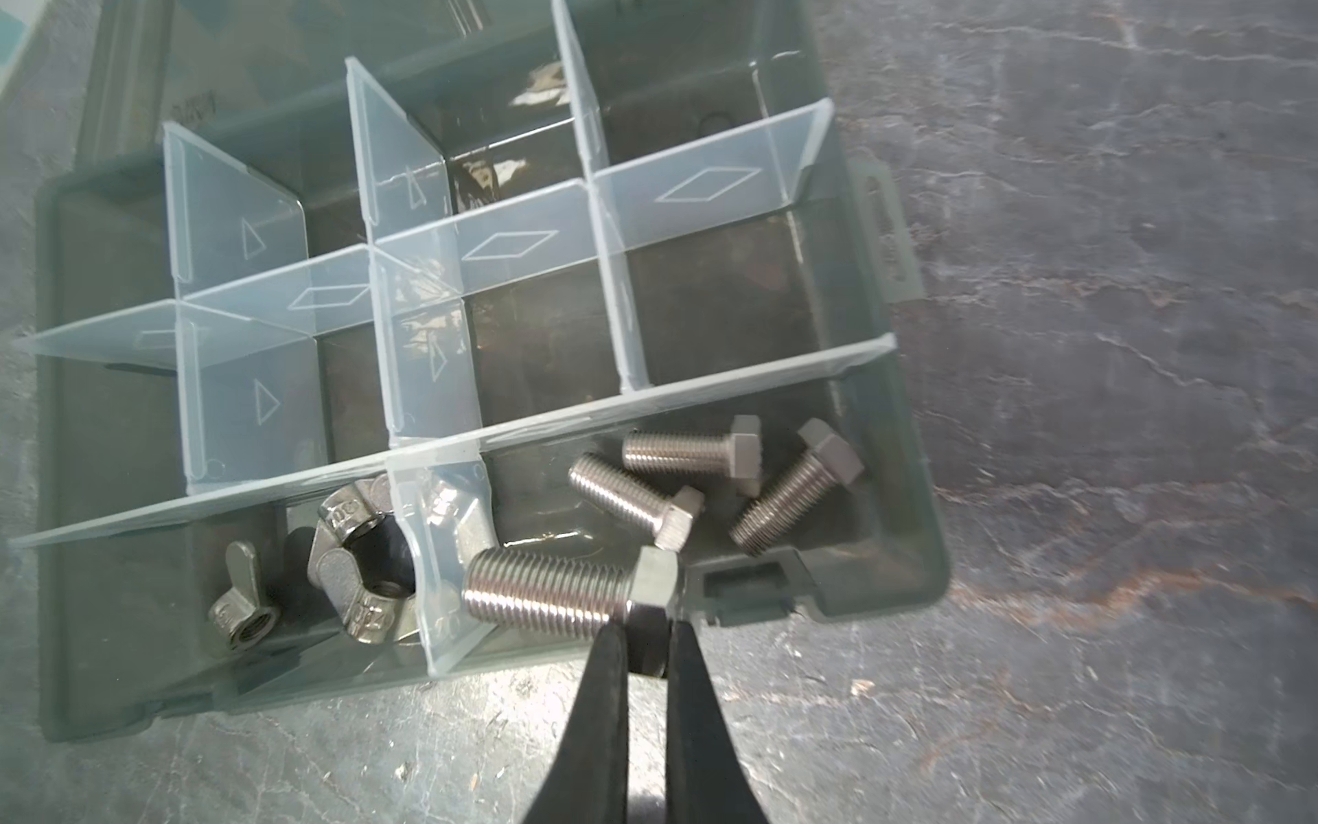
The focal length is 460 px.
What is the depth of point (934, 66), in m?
0.184
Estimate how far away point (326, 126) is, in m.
0.180
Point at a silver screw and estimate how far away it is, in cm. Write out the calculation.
Position in the image: (830, 465)
Edges: (737, 544), (842, 439)
Size in pixels = √((842 - 737)² + (544 - 439)²) = 148 px
True size ≈ 4.9 cm
Depth = focal length × true size / size in pixels = 460 × 4.9 / 148 = 15.2 cm
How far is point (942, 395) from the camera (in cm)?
17.1
